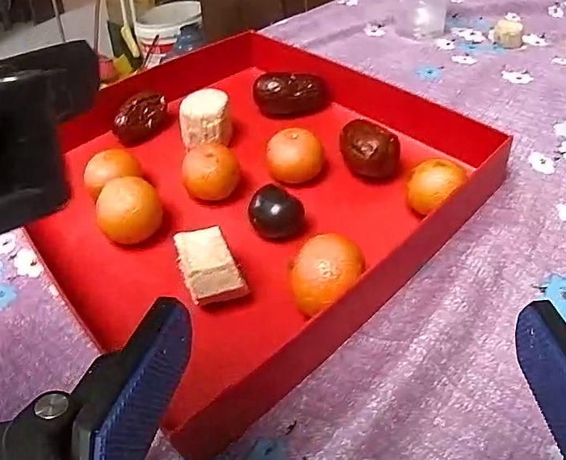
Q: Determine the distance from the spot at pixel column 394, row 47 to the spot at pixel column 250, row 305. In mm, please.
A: 315 millimetres or so.
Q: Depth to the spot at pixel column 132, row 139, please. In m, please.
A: I'd estimate 0.321 metres.
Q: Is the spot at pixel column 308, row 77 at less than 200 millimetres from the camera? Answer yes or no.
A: no
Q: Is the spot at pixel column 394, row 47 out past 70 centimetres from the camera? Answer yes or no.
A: no
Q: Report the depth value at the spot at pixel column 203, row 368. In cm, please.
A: Its depth is about 20.5 centimetres.
